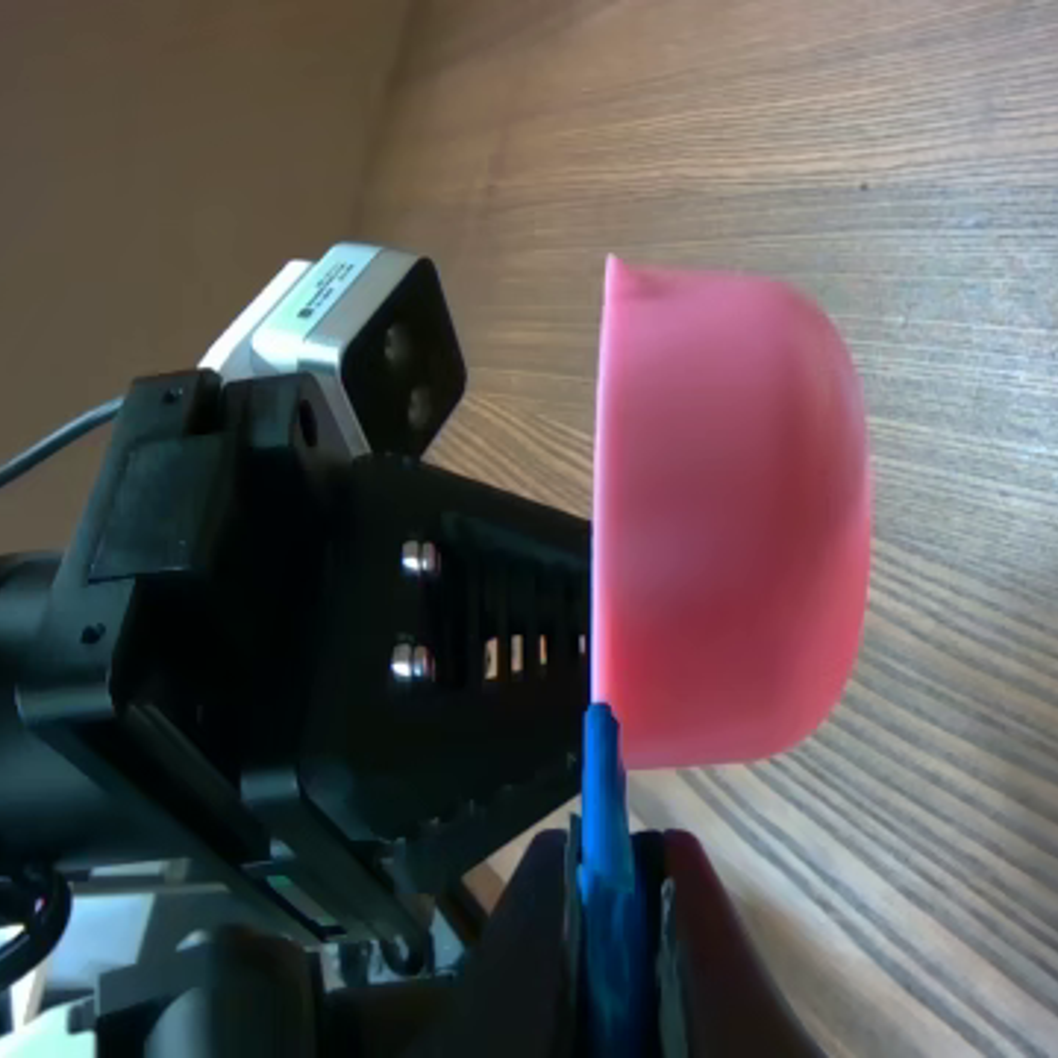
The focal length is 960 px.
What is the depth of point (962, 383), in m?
0.300
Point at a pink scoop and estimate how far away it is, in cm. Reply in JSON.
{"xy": [730, 574], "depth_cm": 11.3}
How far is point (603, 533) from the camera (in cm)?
11.1
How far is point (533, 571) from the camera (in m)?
0.169
